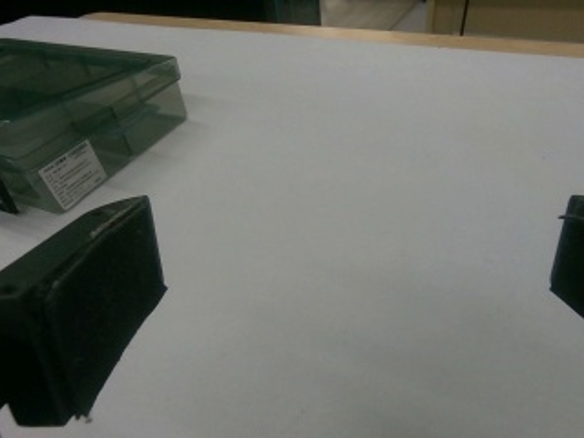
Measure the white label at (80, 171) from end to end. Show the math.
Real size: about 3.3 cm
Opposite edges: (50, 191), (97, 160)
Size in pixels = sqrt((97 - 50)^2 + (191 - 160)^2) = 56 px
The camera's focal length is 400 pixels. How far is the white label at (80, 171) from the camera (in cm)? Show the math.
Depth = focal length * real size / size in pixels = 400 * 3.3 / 56 = 23.6 cm
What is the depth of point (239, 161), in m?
0.269
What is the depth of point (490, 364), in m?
0.151
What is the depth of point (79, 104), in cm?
24.5
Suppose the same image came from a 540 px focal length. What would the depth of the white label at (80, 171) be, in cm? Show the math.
Depth = focal length * real size / size in pixels = 540 * 3.3 / 56 = 31.8 cm
